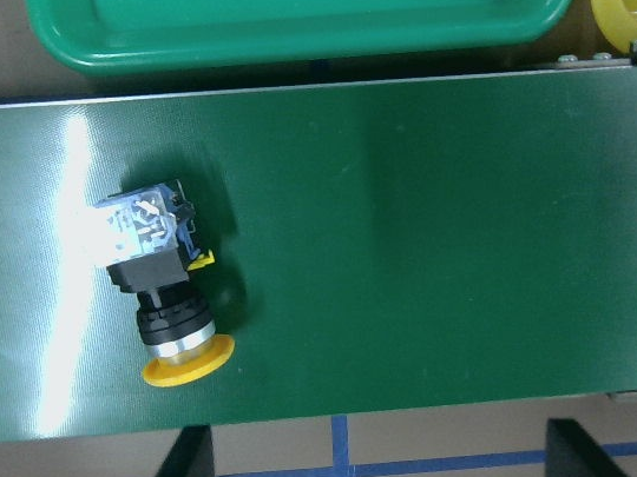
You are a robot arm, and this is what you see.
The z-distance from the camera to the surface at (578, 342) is 209 mm.
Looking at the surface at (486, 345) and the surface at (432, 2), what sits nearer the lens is the surface at (486, 345).
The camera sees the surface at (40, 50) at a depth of 250 mm.
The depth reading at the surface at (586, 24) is 245 mm.
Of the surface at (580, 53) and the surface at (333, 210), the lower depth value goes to the surface at (333, 210).
